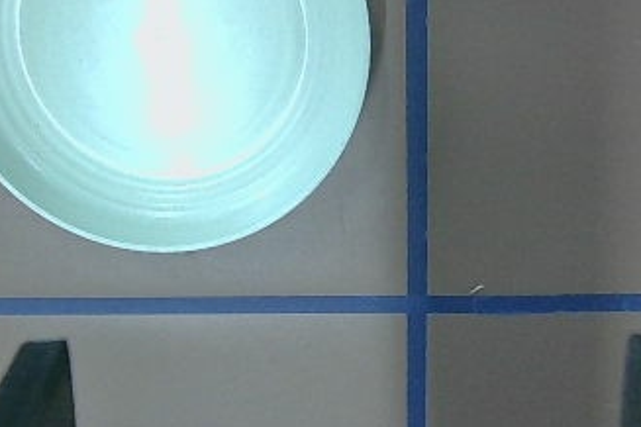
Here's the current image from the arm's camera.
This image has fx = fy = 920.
Prompt: How far is the plate located at (153, 18) beyond where the jaws currently end, along the gripper axis? Measure in centimeters. No need to be exact.
Response: 28cm

Prompt: What's the left-right separation from the fingertips to the plate located at (153, 18)? Measure in centimeters. No need to be exact.
Response: 8cm left

Prompt: In the gripper frame, how far must I translate up or down so I'm aligned with the plate located at (153, 18)? Measure in centimeters. No need to be exact.
Response: 4cm up

